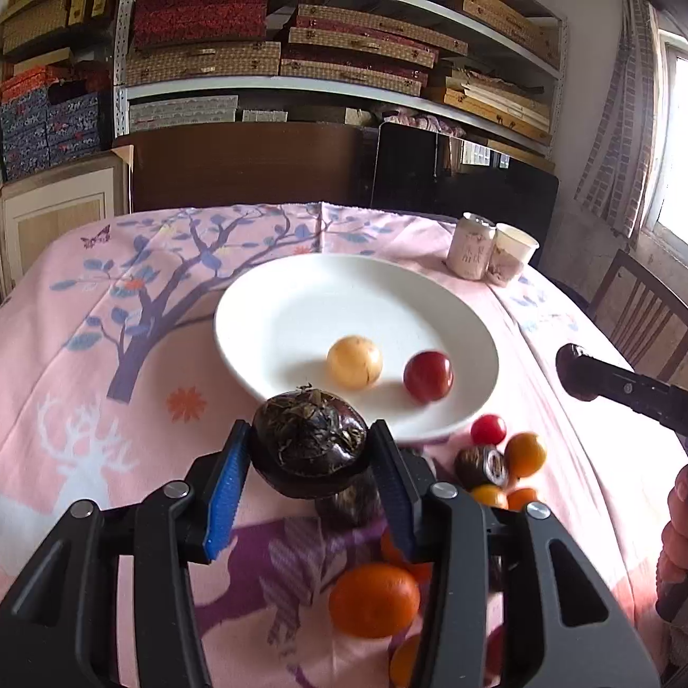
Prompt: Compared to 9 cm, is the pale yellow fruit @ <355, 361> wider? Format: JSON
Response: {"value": false}

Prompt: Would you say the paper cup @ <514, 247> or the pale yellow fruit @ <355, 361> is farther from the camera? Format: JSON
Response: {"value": "paper cup"}

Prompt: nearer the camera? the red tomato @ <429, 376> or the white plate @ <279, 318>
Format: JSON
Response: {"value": "red tomato"}

